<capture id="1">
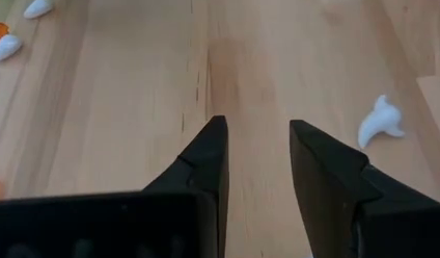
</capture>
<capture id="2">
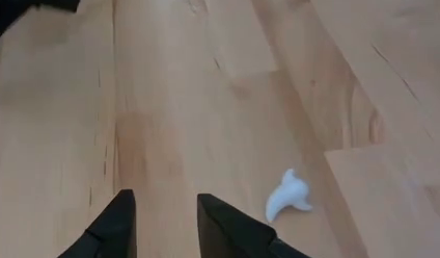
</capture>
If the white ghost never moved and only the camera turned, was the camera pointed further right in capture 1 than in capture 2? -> No
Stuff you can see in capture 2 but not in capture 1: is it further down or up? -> Up
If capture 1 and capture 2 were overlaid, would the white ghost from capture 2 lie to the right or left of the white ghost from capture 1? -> Left
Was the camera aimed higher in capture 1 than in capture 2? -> No
